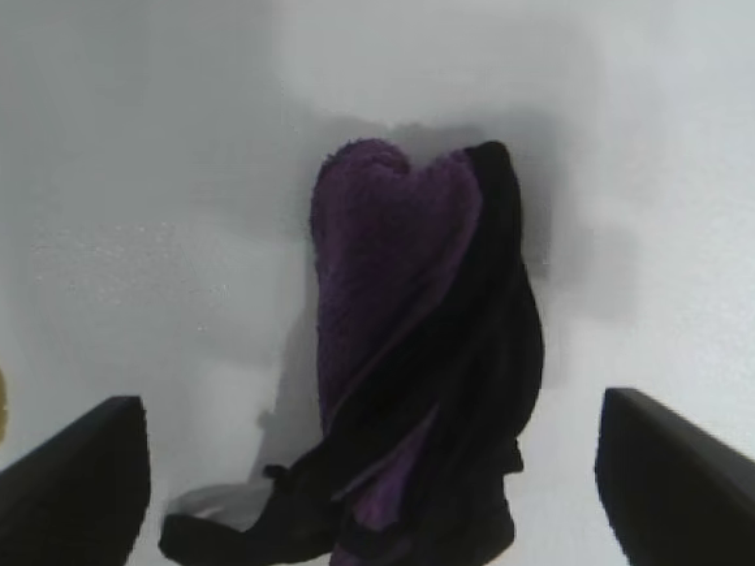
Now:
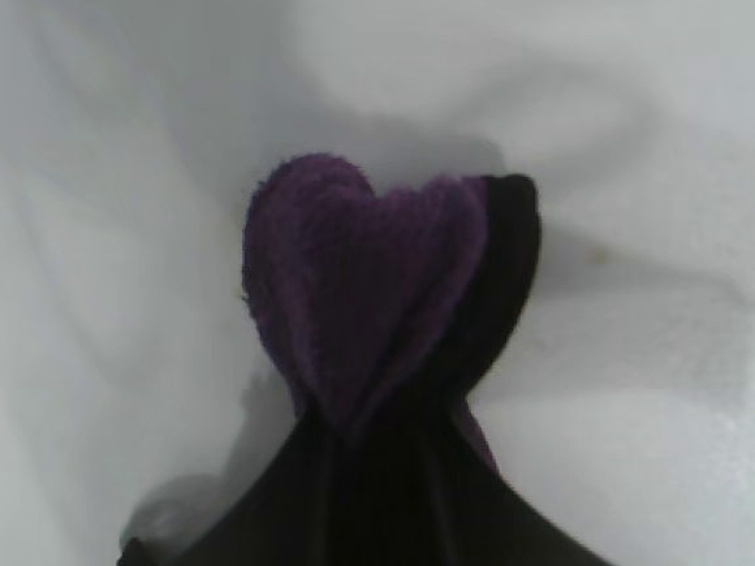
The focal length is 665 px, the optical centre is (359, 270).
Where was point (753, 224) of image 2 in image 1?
out of view
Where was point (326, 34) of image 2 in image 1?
out of view
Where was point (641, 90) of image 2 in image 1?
out of view
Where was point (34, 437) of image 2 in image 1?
out of view
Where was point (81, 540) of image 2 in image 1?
out of view
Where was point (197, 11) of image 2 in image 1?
out of view
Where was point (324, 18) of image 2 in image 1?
out of view
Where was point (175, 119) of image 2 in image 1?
out of view
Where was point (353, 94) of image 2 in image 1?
out of view
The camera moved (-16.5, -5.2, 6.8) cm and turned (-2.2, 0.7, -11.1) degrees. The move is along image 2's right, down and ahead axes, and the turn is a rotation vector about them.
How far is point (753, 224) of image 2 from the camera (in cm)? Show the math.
Match in image 1: out of view, so can't triangulate
Depth by eye ≈ 11.8 cm
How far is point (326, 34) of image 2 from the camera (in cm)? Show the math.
Match in image 1: out of view, so can't triangulate
Depth by eye ≈ 13.0 cm
